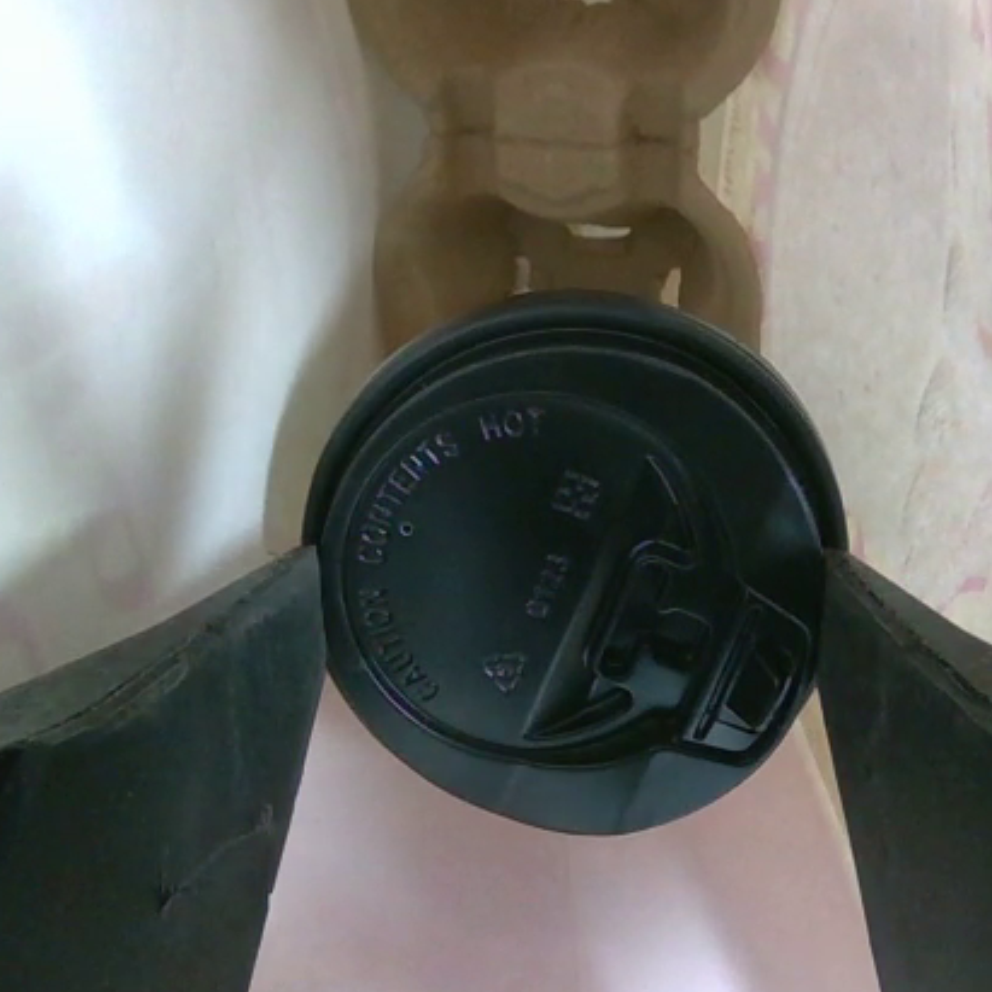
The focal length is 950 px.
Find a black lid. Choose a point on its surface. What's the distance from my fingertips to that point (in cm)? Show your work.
Where the fingertips would meet: at (566, 571), depth ≈ 14.9 cm
Black lid: at (573, 505), depth ≈ 14.0 cm
Ahead = object depth − fingertip depth = 14.0 − 14.9 = -0.9 cm
Right of the fingertips ≈ 0.1 cm
Down from the fingertips ≈ -1.1 cm
Straight-line distance = √(ahead² + right² + down²) = √((-0.9)² + 0.1² + (-1.1)²) = 1.4 cm
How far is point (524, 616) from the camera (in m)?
0.112
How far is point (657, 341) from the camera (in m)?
0.134
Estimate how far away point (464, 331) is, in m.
0.138
